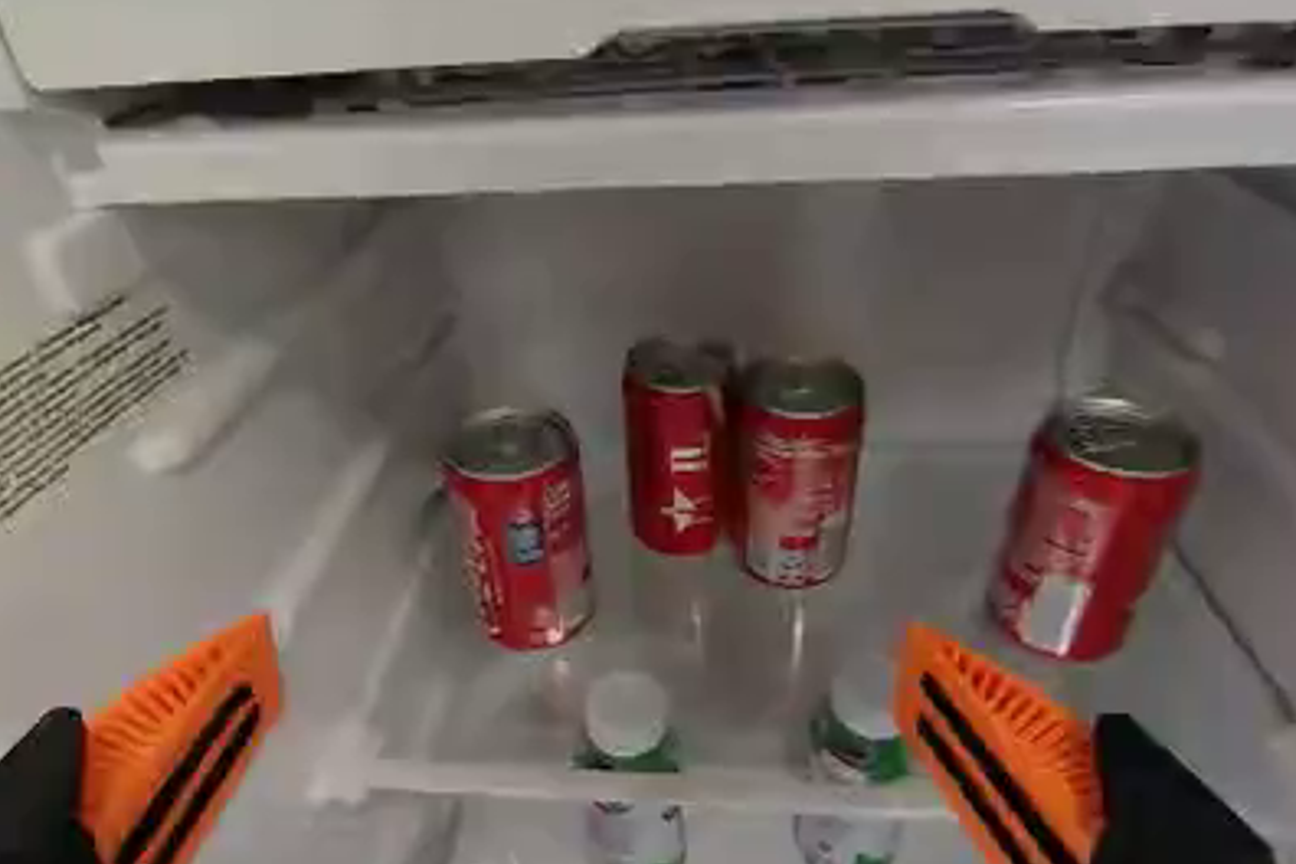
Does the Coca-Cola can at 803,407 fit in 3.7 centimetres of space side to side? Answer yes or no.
No
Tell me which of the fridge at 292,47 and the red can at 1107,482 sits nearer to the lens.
The fridge
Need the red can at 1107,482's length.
11.1 centimetres
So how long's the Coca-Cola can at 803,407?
10.8 centimetres
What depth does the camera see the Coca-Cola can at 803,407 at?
33.5 centimetres
